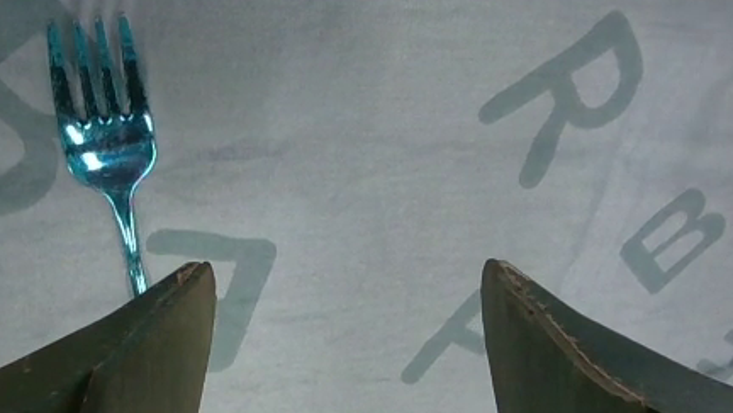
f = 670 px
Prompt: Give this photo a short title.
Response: Shiny Fork on Letter-Print Cloth

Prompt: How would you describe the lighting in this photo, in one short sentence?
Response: The lighting is rather dim, with a cool tint and bright glints on the shiny metal.

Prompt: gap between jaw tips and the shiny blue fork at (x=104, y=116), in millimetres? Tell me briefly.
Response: The shiny blue fork at (x=104, y=116) is 78 millimetres away.

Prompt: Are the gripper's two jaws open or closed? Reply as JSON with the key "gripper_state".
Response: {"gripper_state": "open"}

